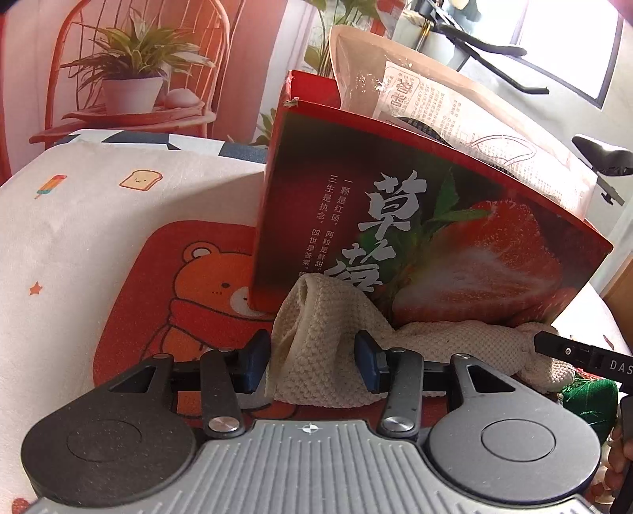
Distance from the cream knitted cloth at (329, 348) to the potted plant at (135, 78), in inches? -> Going straight from the potted plant at (135, 78) to the cream knitted cloth at (329, 348) covers 26.8in.
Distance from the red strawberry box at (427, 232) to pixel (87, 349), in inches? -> Going straight from pixel (87, 349) to the red strawberry box at (427, 232) covers 8.1in.
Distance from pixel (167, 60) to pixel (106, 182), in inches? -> Going straight from pixel (106, 182) to pixel (167, 60) covers 17.3in.
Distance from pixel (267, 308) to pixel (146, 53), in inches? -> Going straight from pixel (146, 53) to pixel (267, 308) covers 25.1in.
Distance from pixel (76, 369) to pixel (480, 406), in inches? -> Going straight from pixel (480, 406) to pixel (76, 369) covers 7.4in.
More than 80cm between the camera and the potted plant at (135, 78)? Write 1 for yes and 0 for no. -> 0
